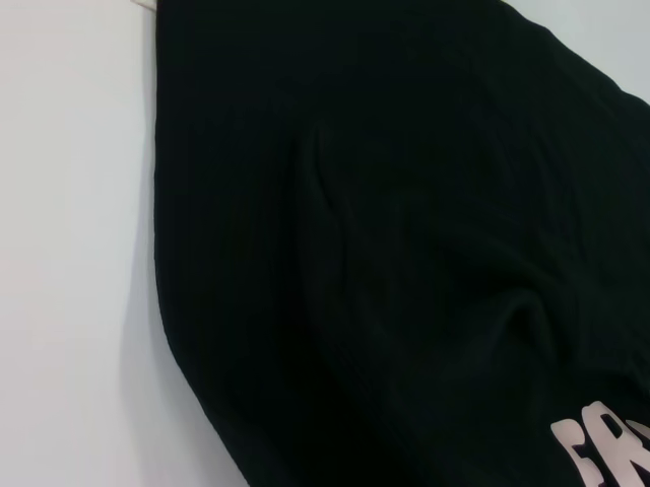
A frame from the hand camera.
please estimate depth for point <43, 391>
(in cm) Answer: 18.0
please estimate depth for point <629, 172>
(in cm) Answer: 49.2
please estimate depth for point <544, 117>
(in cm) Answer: 44.9
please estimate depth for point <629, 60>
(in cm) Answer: 62.2
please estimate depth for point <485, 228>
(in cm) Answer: 34.5
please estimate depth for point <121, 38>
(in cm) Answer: 25.1
